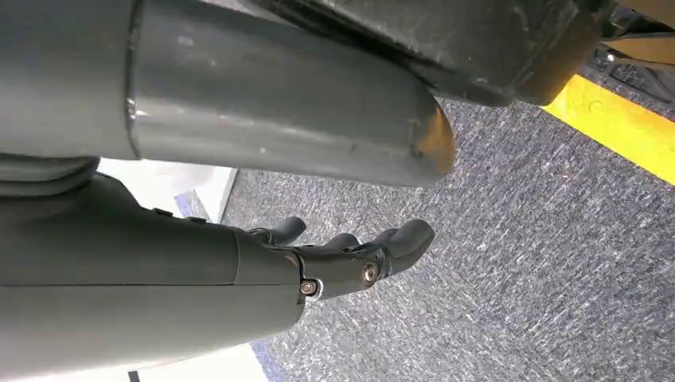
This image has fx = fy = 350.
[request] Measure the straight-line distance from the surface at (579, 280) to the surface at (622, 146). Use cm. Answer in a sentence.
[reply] The direct distance between the surface at (579, 280) and the surface at (622, 146) works out to 20cm.
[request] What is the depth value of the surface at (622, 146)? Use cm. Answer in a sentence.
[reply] Looking through the camera, the surface at (622, 146) is about 45cm away.
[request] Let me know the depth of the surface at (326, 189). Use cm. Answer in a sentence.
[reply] The distance between the camera and the surface at (326, 189) comes out to 91cm.
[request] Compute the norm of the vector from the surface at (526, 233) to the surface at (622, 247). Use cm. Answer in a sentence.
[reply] Measured in 3D, the distance from the surface at (526, 233) to the surface at (622, 247) is 12cm.
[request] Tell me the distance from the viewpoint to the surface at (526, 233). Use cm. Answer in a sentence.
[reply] From the viewpoint of this photo, the surface at (526, 233) is 54cm away.
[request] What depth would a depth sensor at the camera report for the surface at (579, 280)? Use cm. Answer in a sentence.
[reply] By my estimate, the surface at (579, 280) is 49cm from the camera.
